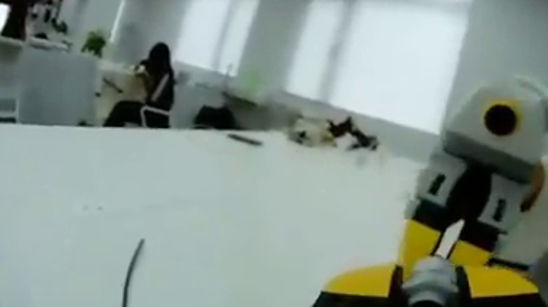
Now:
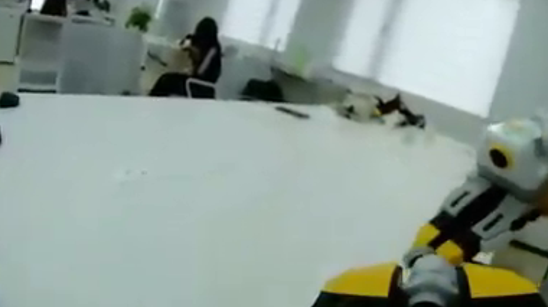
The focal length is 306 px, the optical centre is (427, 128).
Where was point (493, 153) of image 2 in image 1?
moved
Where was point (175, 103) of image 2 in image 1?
[131, 132]
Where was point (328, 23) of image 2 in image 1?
[278, 46]
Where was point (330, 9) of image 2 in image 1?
[281, 32]
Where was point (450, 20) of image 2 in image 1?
[399, 39]
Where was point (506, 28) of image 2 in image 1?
[455, 44]
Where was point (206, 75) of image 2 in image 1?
[160, 103]
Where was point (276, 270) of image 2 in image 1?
[237, 302]
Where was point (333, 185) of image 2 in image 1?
[288, 212]
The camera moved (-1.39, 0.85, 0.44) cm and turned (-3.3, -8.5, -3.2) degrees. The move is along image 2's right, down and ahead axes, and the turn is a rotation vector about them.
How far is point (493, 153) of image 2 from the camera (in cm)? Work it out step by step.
Same point in image 1: it moved, so can't triangulate
Estimated depth ≈ 29.1 cm
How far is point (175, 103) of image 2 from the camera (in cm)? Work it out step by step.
Same point in image 1: (131, 132)
Lens distortion: too large to triangulate
Estimated depth ≈ 83.8 cm
